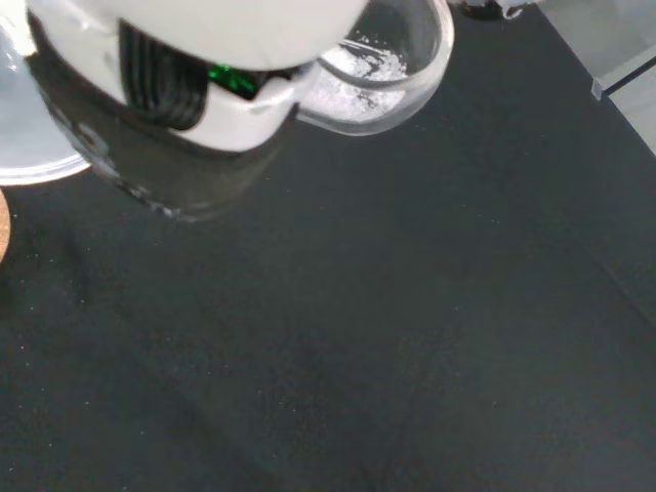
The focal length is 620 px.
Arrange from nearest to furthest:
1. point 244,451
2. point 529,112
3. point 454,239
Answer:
point 244,451, point 454,239, point 529,112

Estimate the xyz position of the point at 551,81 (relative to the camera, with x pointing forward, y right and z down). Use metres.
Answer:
(0.758, 0.265, -0.199)

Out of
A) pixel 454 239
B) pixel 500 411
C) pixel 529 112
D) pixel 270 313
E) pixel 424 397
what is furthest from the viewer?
pixel 529 112

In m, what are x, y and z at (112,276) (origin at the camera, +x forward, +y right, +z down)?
(0.313, -0.109, 0.015)

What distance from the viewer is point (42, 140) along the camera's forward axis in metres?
0.168

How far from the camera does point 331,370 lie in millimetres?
376

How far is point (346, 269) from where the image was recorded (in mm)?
418

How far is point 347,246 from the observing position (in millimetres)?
427

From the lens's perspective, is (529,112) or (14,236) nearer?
(14,236)

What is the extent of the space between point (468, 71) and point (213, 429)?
46.4 centimetres

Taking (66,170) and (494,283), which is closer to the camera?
(66,170)

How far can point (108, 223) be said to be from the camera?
0.323 metres

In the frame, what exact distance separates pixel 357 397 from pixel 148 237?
156 millimetres

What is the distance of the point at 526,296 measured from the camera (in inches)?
21.24

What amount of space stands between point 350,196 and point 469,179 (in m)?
0.156

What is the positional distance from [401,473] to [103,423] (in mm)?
182

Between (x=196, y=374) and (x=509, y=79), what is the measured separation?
51.7cm

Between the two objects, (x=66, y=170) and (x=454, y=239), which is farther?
(x=454, y=239)

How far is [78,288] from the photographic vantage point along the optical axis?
0.301 meters

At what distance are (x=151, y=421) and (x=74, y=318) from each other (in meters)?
0.060

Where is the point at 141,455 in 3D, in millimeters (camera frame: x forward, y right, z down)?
(288, -86, 95)

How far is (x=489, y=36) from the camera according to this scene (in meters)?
0.699

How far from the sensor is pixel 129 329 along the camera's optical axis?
308mm
